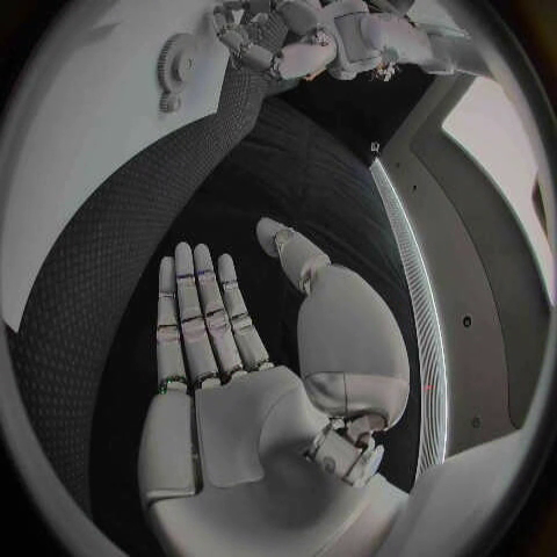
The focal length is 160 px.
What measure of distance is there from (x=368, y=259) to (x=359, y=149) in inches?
81.34

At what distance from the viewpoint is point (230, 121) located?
323 mm

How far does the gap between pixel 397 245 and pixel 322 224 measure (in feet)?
4.006

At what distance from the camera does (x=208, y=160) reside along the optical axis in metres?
0.316

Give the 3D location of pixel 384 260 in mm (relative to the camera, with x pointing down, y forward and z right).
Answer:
(-114, 1183, 957)

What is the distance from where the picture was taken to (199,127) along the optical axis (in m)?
0.210

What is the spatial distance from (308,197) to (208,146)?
0.864 meters

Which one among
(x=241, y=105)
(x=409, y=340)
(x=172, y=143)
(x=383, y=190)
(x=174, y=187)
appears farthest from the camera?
(x=383, y=190)

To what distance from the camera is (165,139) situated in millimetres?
148

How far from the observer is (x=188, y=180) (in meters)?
0.267

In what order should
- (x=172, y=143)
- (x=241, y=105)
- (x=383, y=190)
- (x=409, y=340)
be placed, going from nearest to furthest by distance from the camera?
1. (x=172, y=143)
2. (x=241, y=105)
3. (x=409, y=340)
4. (x=383, y=190)

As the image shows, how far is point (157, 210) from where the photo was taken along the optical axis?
20.1 centimetres

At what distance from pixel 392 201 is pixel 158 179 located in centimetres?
242.2

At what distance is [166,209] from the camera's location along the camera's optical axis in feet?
0.750

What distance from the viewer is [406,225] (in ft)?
4.645

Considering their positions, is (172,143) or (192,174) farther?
(192,174)

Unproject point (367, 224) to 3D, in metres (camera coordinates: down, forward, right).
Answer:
(-0.391, 1.289, 0.852)

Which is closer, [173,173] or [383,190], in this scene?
[173,173]

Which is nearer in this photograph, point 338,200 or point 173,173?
point 173,173

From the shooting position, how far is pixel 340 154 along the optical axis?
5.933ft

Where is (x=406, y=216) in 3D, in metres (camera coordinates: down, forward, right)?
(-0.581, 1.441, 1.570)

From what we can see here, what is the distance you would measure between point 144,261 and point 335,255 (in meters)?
0.922

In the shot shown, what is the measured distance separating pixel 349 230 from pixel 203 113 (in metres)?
1.137
